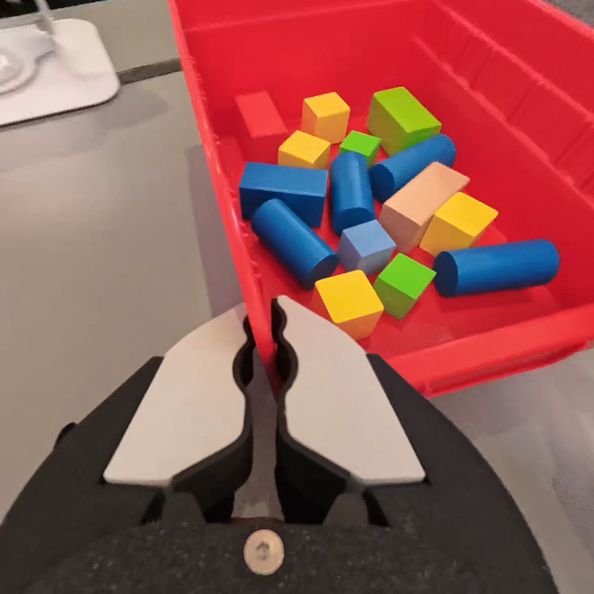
**Estimate depth: the grey table @ (28,232). I need it in cm. Roughly is fine. Use a full sentence.**
In this image, the depth of the grey table @ (28,232) is roughly 24 cm.

**What's the straight distance from the tan block @ (422,198) over to the grey table @ (28,232)? I need it in cm. Roughly is fine. Use a full sentence.**
A straight line from the tan block @ (422,198) to the grey table @ (28,232) would be 30 cm long.

**What's the z-distance of the red plastic bin @ (343,43) from the camera? I need it in cm. Roughly is fine. Use a full sentence.**
The distance between the lens and the red plastic bin @ (343,43) is 30 cm.

**Find the distance between the tan block @ (422,198) and the camera. I need it in cm. Roughly is fine. Use a full sentence.**
The depth of the tan block @ (422,198) is 24 cm.

**How much distance separates the camera from point (62,259)? I need it in cm. Roughly is fine. Use a full sentence.**
From the look of it, point (62,259) is 23 cm from the camera.

**what is distance of point (315,69) to the camera
I need it in cm. Roughly is fine. Use a full sentence.**
The range from the camera to point (315,69) is 30 cm.

